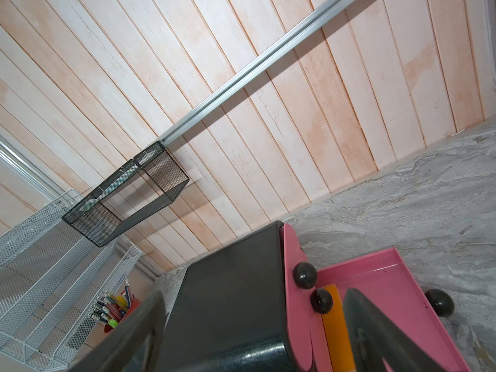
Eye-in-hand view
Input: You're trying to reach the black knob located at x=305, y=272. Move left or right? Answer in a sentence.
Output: Aligning the TCP with the black knob located at x=305, y=272 requires a shift to the right.
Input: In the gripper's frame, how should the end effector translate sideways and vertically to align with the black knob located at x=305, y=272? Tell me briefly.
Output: You'd move 2.4 inches right and 5.0 inches down.
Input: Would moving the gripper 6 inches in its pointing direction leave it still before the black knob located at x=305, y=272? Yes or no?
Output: No.
